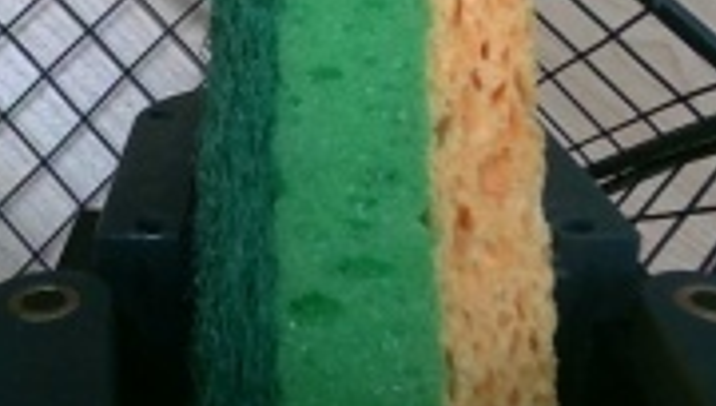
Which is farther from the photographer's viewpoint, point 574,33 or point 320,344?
point 574,33

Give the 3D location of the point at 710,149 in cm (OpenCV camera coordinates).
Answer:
(5.1, -0.8, 13.2)

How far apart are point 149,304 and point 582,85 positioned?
0.137 meters

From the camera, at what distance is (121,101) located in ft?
0.567

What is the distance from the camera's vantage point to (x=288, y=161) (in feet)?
0.216

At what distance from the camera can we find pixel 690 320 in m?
0.075

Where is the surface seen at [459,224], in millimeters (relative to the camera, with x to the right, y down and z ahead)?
(7, 1, 67)

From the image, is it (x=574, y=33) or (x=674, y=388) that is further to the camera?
(x=574, y=33)

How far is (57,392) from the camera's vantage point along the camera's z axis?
0.062 metres

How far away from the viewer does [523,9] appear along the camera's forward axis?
7.3 cm

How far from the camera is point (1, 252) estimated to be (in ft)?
0.538

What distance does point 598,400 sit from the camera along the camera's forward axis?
0.267ft

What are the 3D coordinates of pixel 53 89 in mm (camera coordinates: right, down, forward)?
(-62, -23, 170)

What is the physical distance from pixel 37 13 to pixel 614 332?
0.137 meters

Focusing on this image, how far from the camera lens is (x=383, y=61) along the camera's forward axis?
0.225 ft

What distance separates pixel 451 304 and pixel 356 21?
0.023m

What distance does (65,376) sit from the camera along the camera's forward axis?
0.207 ft

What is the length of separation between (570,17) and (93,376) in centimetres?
15.5
